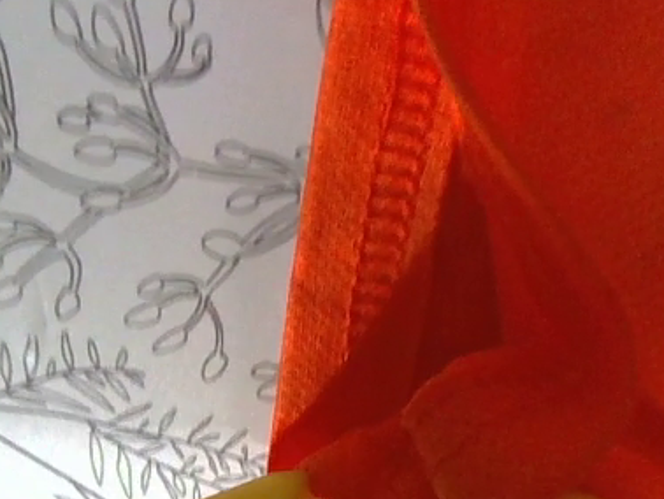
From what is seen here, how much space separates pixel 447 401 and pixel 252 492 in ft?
0.088

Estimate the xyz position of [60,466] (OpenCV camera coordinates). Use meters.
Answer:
(-0.044, 0.035, 0.114)

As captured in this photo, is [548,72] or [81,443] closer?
[548,72]

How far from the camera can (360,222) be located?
9.4cm

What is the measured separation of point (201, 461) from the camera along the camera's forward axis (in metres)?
0.111

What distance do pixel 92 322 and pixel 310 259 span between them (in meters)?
0.036

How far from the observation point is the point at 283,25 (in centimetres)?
9.1

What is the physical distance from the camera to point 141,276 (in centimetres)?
10.3

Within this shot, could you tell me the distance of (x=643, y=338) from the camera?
9.5 cm

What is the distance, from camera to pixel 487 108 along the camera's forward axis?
9.0 cm

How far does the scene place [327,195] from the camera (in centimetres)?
9.4

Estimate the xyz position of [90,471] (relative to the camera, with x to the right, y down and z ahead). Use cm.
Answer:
(-3.9, 3.6, 11.4)

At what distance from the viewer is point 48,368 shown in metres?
0.109

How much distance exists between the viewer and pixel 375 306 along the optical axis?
0.096 metres

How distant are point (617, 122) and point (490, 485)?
0.163 ft

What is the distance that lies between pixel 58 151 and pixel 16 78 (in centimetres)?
1.1

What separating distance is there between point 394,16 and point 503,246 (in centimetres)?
3.4

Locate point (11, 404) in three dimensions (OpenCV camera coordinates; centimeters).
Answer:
(-5.1, 2.5, 11.1)

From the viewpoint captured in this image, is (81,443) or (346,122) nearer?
(346,122)
